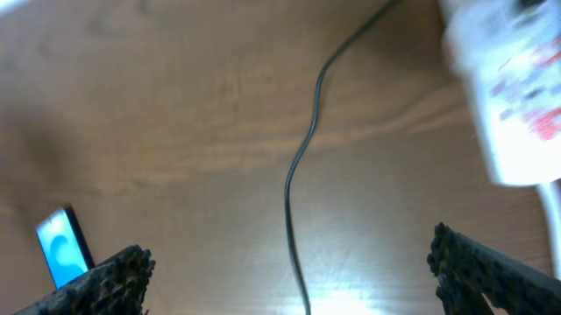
- Give me the range from the camera to point (493, 144).
- Around 23.8 cm.
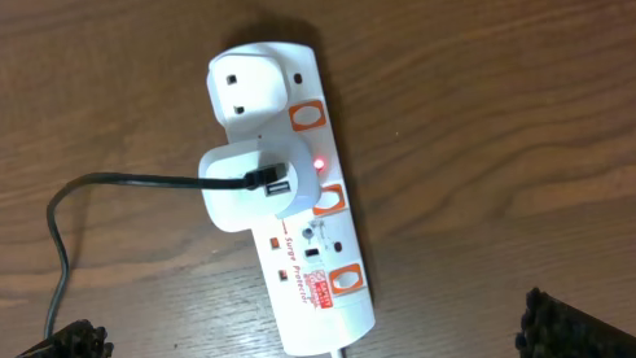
- Give me the range from the camera to point (136, 81).
- Around 29.0 cm.
